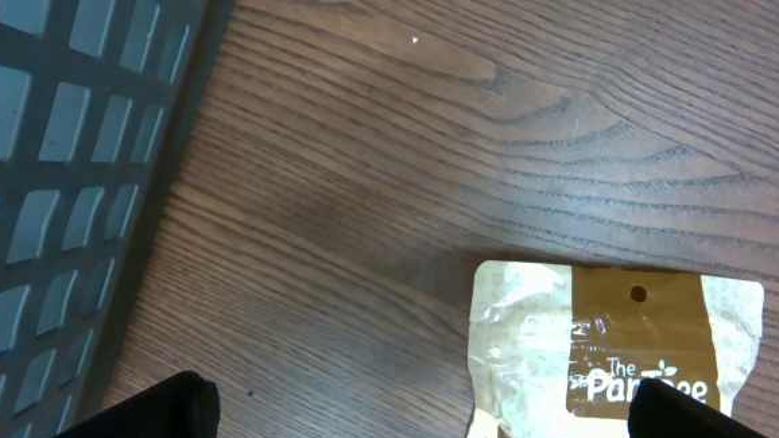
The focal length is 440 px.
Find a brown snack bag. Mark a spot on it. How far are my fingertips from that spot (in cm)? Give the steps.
Where the fingertips would meet: pixel (413, 398), depth ~ 9.5 cm
Brown snack bag: pixel (582, 330), depth ~ 19.0 cm
Ahead = object depth - fingertip depth = 19.0 - 9.5 = 9.5 cm
Right of the fingertips ~ 7.3 cm
Down from the fingertips ~ 0.4 cm
Distance = sqrt(ahead**2 + right**2 + down**2) = sqrt(9.5**2 + 7.3**2 + 0.4**2) = 12.0 cm
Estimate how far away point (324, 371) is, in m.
0.25
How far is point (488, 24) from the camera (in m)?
0.22
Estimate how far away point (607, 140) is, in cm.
22.0
